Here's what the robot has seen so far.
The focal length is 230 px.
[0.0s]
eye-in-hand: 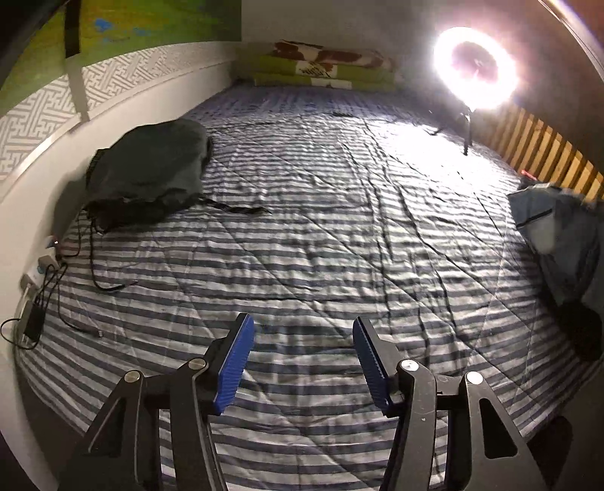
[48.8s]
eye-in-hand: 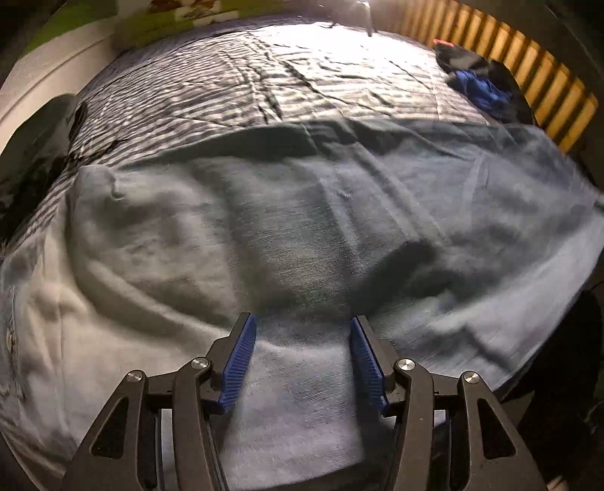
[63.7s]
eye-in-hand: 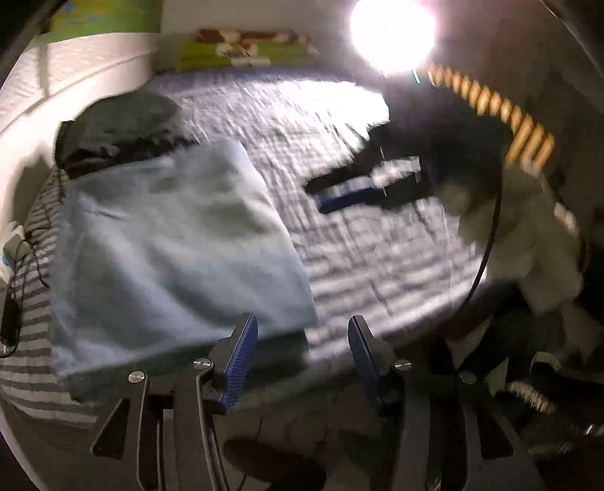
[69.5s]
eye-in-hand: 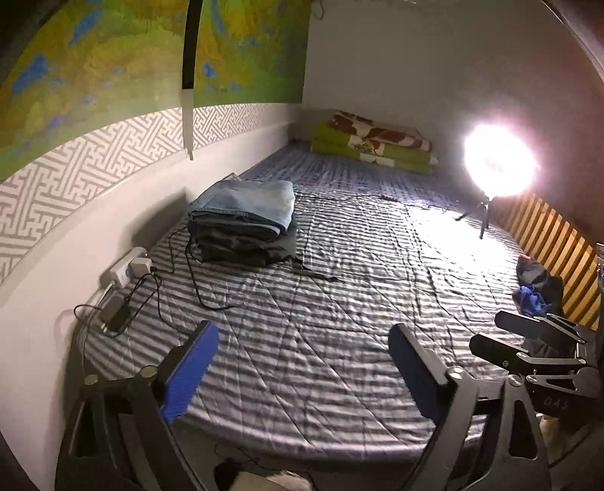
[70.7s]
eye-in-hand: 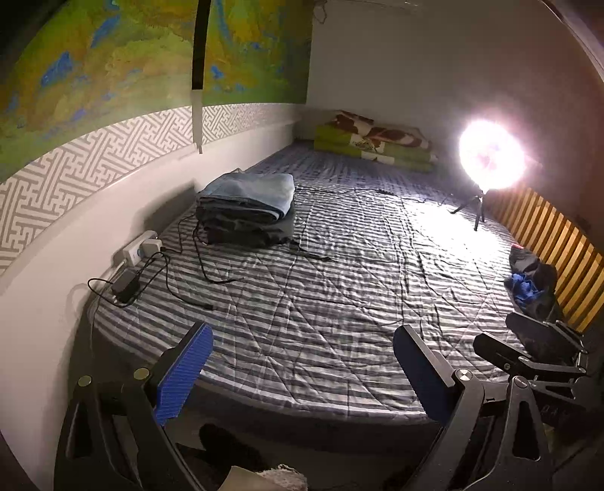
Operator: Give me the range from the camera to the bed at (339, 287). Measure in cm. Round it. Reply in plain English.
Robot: The bed at (339, 287) sits about 58 centimetres away.
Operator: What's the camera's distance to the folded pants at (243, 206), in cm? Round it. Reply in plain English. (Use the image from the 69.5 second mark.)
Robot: Approximately 62 centimetres.
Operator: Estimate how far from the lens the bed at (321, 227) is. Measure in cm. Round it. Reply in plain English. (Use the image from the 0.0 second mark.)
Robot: Looks like 34 centimetres.
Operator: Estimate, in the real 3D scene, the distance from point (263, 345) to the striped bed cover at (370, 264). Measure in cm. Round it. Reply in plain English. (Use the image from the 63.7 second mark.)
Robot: Just about 17 centimetres.
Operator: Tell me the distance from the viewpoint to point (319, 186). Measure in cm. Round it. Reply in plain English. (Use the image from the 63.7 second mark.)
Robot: Roughly 21 centimetres.
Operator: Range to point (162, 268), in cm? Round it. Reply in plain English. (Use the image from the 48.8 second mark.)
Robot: I'd estimate 14 centimetres.
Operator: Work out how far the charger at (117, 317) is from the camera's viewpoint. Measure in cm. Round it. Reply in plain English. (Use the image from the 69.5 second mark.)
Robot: 41 centimetres or so.
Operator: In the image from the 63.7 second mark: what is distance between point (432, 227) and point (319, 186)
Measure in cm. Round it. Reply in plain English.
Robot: Best guess: 24 centimetres.
